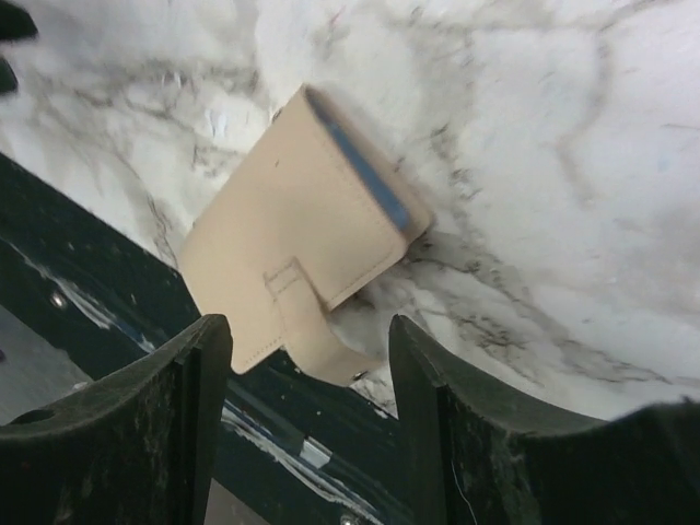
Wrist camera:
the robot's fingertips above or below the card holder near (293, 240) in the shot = below
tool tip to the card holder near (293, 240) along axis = 51 mm
